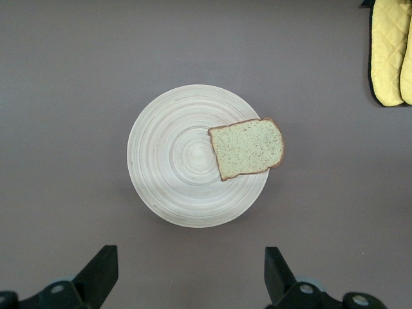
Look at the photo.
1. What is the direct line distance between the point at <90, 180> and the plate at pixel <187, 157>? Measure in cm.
22.3 centimetres.
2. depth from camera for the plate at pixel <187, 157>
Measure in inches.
21.4 inches.
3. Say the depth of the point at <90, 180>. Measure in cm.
55.3 centimetres.
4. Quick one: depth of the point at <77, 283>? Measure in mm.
114 millimetres.
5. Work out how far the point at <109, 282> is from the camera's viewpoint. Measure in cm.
13.9 centimetres.
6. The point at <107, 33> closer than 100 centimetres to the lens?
Yes.
